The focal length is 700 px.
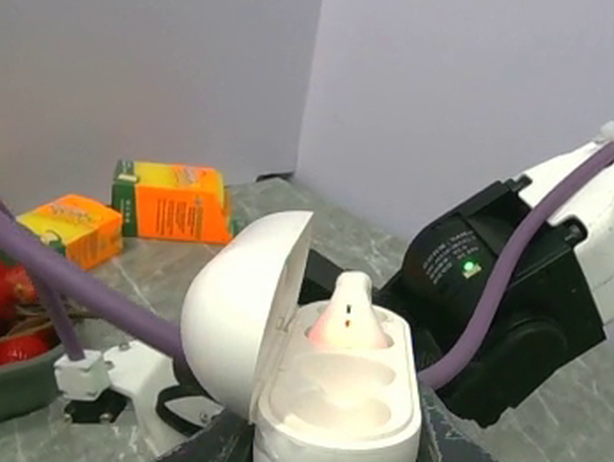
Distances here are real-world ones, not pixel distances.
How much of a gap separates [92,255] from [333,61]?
464 mm

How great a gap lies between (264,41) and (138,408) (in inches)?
29.20

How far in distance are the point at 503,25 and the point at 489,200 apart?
601mm

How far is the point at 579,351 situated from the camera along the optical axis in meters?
0.28

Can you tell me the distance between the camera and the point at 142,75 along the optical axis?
87.8 centimetres

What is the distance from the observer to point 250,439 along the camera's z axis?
0.10 meters

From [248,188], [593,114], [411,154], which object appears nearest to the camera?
[593,114]

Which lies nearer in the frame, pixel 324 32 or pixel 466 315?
pixel 466 315

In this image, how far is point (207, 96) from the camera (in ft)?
3.14

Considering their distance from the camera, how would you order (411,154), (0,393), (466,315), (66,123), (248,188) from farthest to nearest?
1. (248,188)
2. (411,154)
3. (66,123)
4. (0,393)
5. (466,315)

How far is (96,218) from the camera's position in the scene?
0.77 metres

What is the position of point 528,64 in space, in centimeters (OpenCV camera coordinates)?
(26.2, -19.6, 82.2)

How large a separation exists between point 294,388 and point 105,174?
0.83m

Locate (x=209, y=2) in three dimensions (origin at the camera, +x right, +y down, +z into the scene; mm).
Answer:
(-117, -277, 898)

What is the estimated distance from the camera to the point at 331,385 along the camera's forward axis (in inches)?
4.46

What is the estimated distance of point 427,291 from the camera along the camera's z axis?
11.60 inches

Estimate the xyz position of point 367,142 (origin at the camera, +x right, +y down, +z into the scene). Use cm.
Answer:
(8.9, -12.6, 101.7)

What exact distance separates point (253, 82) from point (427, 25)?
25.1 cm

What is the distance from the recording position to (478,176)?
90.1cm

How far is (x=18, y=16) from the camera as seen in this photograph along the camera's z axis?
75.3cm

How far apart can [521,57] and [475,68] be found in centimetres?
6.3

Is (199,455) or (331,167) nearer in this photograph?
(199,455)

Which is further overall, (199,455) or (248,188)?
(248,188)
